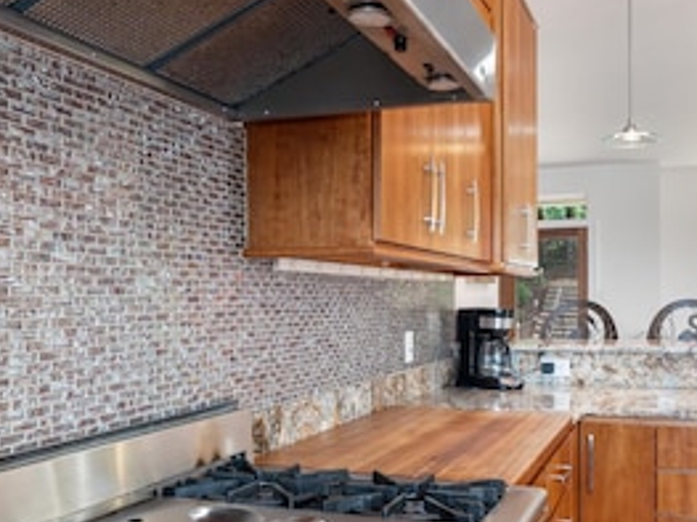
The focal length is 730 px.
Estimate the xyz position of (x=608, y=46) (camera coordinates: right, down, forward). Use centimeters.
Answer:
(150, -123, 405)

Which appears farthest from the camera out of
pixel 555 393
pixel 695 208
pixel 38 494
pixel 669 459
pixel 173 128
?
pixel 695 208

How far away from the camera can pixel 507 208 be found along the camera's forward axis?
2.50 meters

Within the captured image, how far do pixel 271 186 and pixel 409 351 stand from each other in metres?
1.29

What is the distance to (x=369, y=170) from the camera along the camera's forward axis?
164 centimetres

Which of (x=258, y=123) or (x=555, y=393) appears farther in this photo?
(x=555, y=393)

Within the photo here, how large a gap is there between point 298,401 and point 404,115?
842 millimetres

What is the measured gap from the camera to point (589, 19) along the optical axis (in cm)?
365

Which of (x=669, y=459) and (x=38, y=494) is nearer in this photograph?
(x=38, y=494)

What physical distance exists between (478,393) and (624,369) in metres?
0.74

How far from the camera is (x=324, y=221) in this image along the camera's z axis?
1711 millimetres

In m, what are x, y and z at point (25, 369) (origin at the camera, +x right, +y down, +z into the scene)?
(-0.52, 0.18, 1.25)

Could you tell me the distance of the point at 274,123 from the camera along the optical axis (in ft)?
5.78

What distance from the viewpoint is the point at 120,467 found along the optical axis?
1.37m

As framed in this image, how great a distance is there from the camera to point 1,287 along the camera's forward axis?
1214 millimetres

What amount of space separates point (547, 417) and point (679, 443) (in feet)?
1.57

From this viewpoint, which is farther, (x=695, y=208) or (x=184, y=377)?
(x=695, y=208)

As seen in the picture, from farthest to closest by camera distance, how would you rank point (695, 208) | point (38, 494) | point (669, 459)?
point (695, 208), point (669, 459), point (38, 494)

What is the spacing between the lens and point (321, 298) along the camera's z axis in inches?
86.4

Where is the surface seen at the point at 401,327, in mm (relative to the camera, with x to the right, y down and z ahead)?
(218, 259, 2798)

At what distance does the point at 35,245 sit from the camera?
4.17 ft

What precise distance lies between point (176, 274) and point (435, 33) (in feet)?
2.56

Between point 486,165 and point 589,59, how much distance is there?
2389 mm
